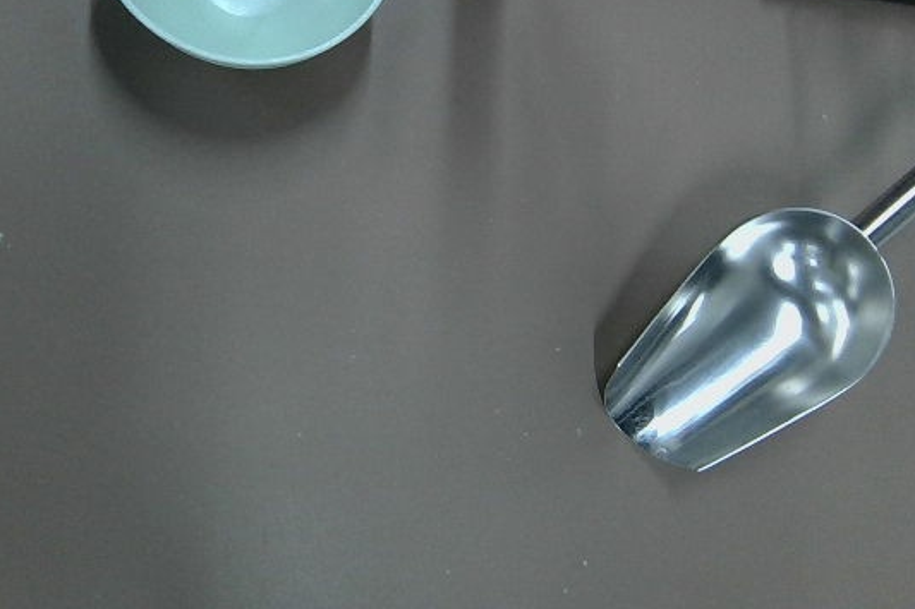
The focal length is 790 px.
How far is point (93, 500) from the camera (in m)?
0.358
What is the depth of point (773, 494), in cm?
41.6
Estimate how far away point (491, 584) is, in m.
0.386
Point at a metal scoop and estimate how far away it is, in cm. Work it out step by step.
Pixel: (778, 321)
Opposite edges: (718, 246), (853, 382)
Apparent size = √((853 - 718)² + (382 - 246)²) = 192 px
Real size ≈ 9.4 cm
Depth = focal length × real size / apparent size = 790 × 9.4 / 192 = 38.7 cm
